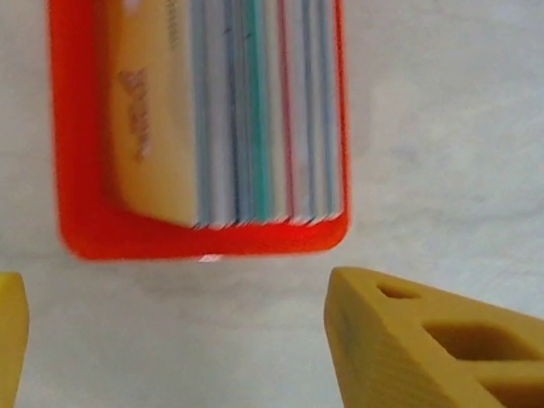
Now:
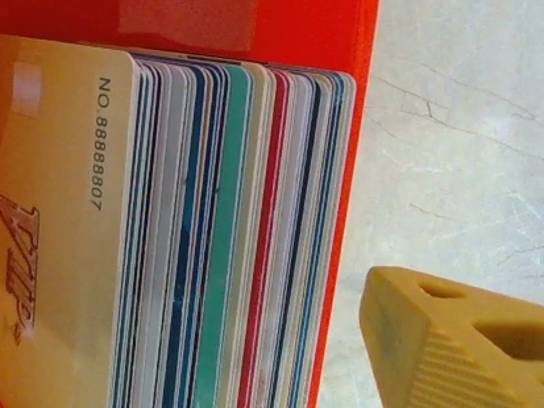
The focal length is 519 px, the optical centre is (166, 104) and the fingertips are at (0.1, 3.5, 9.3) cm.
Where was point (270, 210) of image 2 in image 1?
[285, 44]
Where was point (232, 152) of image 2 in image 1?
[253, 9]
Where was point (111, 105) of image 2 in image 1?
out of view
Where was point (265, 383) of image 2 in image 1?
[304, 169]
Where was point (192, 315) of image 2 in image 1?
[243, 117]
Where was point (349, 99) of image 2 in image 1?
out of view
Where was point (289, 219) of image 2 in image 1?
[300, 48]
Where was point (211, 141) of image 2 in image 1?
[239, 4]
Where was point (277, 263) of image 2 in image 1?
[296, 78]
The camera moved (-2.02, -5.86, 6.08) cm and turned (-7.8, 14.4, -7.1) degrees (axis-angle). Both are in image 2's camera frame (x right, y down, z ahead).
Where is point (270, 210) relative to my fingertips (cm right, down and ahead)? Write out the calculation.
Same point in image 1: (285, 44)
Lens distortion: small
Without the rotation = (285, 44) rotated by (7.8, -14.4, 7.1) degrees = (165, -19)
Parallax in y = -19 - 210 = -229 px
Pixels from centre = -19 - 104 = -123 px
Depth = (focal length * move down - pixels from centre * move ahead) / parallax = (519 * (-5.86) - (-123) * 6.08) / (-229) = (-3041.34 - (-747.84)) / (-229) = -2293.5 / (-229) = 10.0 cm
Right of the camera = (x - centre x) * depth / focal length = (270 - 166) * 10.0 / 519 = 2.0 cm
Down from the camera = (y - centre y) * depth / focal length = (210 - 104) * 10.0 / 519 = 2.0 cm
Offset = (right, down, depth) - fingertips = (2.0, 2.0, 10.0) - (0.1, 3.5, 9.3) = (1.9, -1.5, 0.7) cm
Is that point where the fingertips would close? maybe
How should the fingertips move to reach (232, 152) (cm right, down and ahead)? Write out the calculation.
Same point in image 1: (253, 9)
Lens distortion: small
Without the rotation = (253, 9) rotated by (7.8, -14.4, 7.1) degrees = (138, -61)
Parallax in y = -61 - 152 = -213 px
Pixels from centre = -61 - 104 = -165 px
Depth = (focal length * move down - pixels from centre * move ahead) / parallax = (519 * (-5.86) - (-165) * 6.08) / (-213) = (-3041.34 - (-1003.2)) / (-213) = -2038.14 / (-213) = 9.6 cm
Right of the camera = (x - centre x) * depth / focal length = (232 - 166) * 9.6 / 519 = 1.2 cm
Down from the camera = (y - centre y) * depth / focal length = (152 - 104) * 9.6 / 519 = 0.9 cm
Offset = (right, down, depth) - fingertips = (1.2, 0.9, 9.6) - (0.1, 3.5, 9.3) = (1.1, -2.6, 0.3) cm
Is that point where the fingertips would close? no
